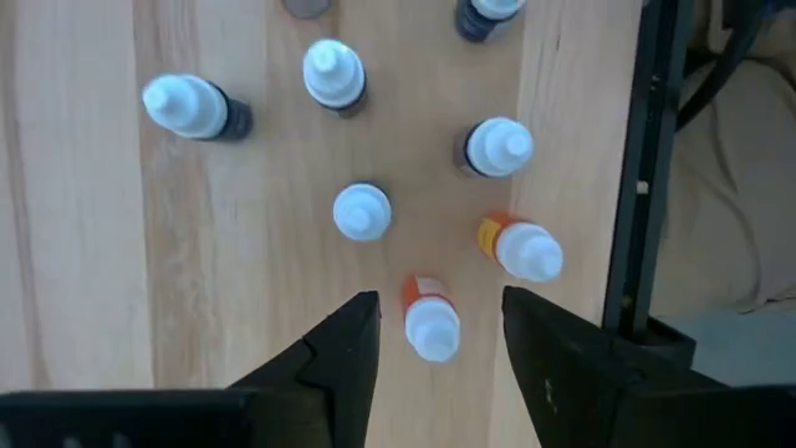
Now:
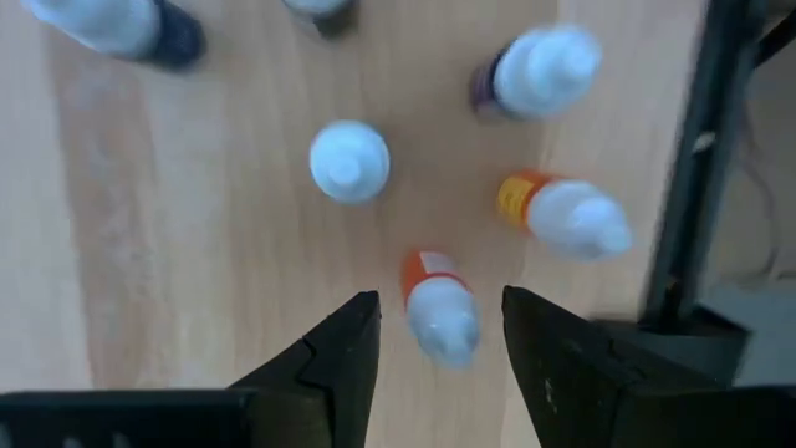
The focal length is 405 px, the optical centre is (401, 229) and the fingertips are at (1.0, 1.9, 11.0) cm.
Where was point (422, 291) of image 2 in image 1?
[417, 308]
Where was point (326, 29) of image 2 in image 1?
[343, 113]
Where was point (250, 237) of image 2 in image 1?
[283, 266]
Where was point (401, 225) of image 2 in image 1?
[401, 256]
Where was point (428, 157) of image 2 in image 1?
[422, 204]
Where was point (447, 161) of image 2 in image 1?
[436, 207]
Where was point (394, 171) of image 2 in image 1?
[395, 217]
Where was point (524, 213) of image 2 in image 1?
[494, 247]
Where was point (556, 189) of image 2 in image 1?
[515, 230]
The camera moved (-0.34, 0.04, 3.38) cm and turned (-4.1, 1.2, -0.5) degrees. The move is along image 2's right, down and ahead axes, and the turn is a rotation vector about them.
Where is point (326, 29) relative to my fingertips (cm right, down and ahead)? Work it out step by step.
Match in image 1: (343, 113)
Lens distortion: small
With the camera's turn undone = (343, 113) rotated by (4.1, -1.2, 0.5) degrees = (334, 80)
Parallax in y = 80 - 29 = 51 px
Pixels from centre = 80 - 229 = -149 px
Depth = (focal length * move down - pixels from centre * move ahead) / parallax = (405 * 0.04 - (-149) * 3.38) / 51 = (16.2 - (-503.62)) / 51 = 519.82 / 51 = 10.2 cm
Right of the camera = (x - centre x) * depth / focal length = (326 - 401) * 10.2 / 405 = -1.9 cm
Down from the camera = (y - centre y) * depth / focal length = (29 - 229) * 10.2 / 405 = -5.0 cm
Offset = (right, down, depth) - fingertips = (-1.9, -5.0, 10.2) - (1.0, 1.9, 11.0) = (-2.9, -6.9, -0.8) cm
Would closing now pinch that exact spot? no
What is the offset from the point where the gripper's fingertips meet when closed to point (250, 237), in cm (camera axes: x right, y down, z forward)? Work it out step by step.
Match in image 1: (283, 266)
Lens distortion: small
With the camera's turn undone = (283, 266) rotated by (4.1, -1.2, 0.5) degrees = (274, 236)
Parallax in x = 274 - 250 = 24 px
Pixels from centre = 274 - 401 = -127 px
Depth = (focal length * move right - pixels from centre * move ahead) / parallax = (405 * (-0.34) - (-127) * 3.38) / 24 = (-137.7 - (-429.26)) / 24 = 291.56 / 24 = 12.1 cm
Right of the camera = (x - centre x) * depth / focal length = (250 - 401) * 12.1 / 405 = -4.5 cm
Down from the camera = (y - centre y) * depth / focal length = (237 - 229) * 12.1 / 405 = 0.2 cm
Offset = (right, down, depth) - fingertips = (-4.5, 0.2, 12.1) - (1.0, 1.9, 11.0) = (-5.5, -1.7, 1.1) cm
Would closing now pinch that exact spot? no
